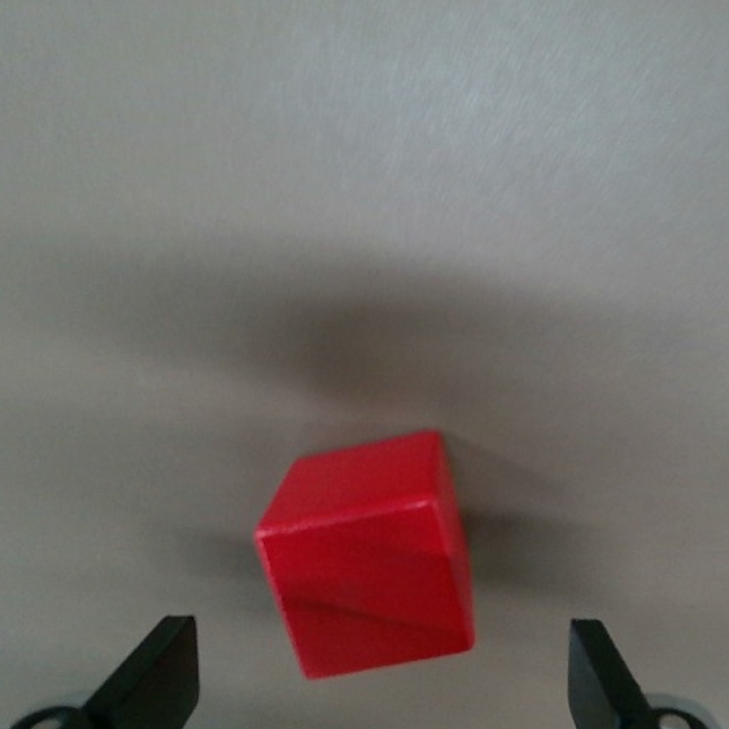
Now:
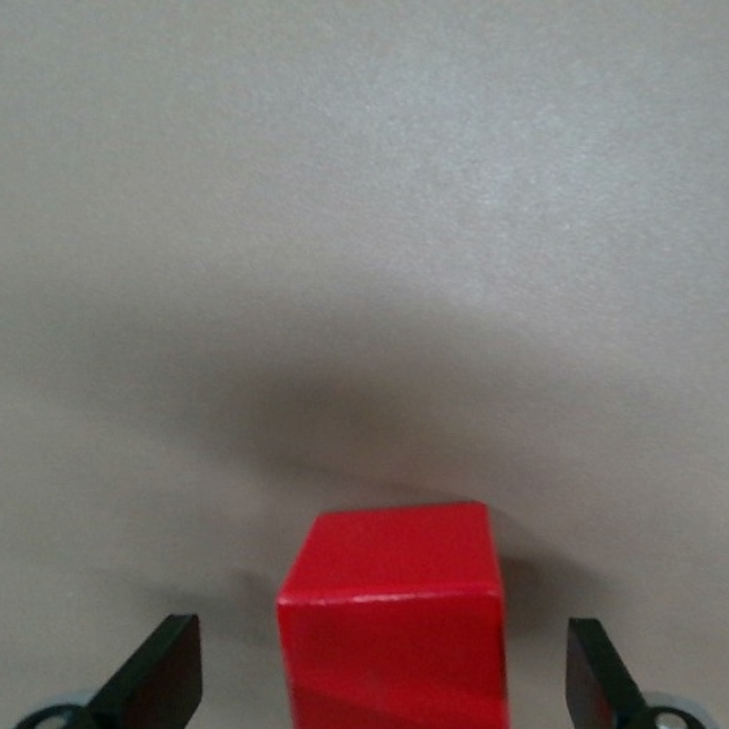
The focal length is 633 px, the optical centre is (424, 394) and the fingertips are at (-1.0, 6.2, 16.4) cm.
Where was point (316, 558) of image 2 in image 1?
[291, 494]
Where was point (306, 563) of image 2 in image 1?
[282, 499]
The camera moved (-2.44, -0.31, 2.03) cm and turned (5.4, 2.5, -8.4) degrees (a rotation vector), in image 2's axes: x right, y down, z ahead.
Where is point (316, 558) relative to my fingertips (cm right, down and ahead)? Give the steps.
Match in image 1: (291, 494)
Lens distortion: small
With the camera's turn undone = (291, 494) rotated by (-5.4, -2.5, 8.4) degrees = (241, 534)
Shift in x = 241 - 316 = -75 px
Pixels from centre = 241 - 424 = -183 px
Depth = (focal length · move right - pixels from centre · move ahead) / shift = (633 · (-2.44) - (-183) · 2.03) / (-75) = (-1544.52 - (-371.49)) / (-75) = -1173.03 / (-75) = 15.6 cm
Right of the camera = (x - centre x) · depth / focal length = (316 - 424) · 15.6 / 633 = -2.7 cm
Down from the camera = (y - centre y) · depth / focal length = (558 - 394) · 15.6 / 633 = 4.0 cm
From the fingertips = (right, down, depth) - fingertips = (-2.7, 4.0, 15.6) - (-1.0, 6.2, 16.4) = (-1.7, -2.2, -0.8) cm
Would closing now pinch that exact spot? no
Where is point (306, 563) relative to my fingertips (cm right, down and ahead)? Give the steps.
Match in image 1: (282, 499)
Lens distortion: small
With the camera's turn undone = (282, 499) rotated by (-5.4, -2.5, 8.4) degrees = (231, 538)
Shift in x = 231 - 306 = -75 px
Pixels from centre = 231 - 424 = -193 px
Depth = (focal length · move right - pixels from centre · move ahead) / shift = (633 · (-2.44) - (-193) · 2.03) / (-75) = (-1544.52 - (-391.79)) / (-75) = -1152.73 / (-75) = 15.4 cm
Right of the camera = (x - centre x) · depth / focal length = (306 - 424) · 15.4 / 633 = -2.9 cm
Down from the camera = (y - centre y) · depth / focal length = (563 - 394) · 15.4 / 633 = 4.1 cm
From the fingertips = (right, down, depth) - fingertips = (-2.9, 4.1, 15.4) - (-1.0, 6.2, 16.4) = (-1.9, -2.1, -1.0) cm
Would closing now pinch that exact spot? no
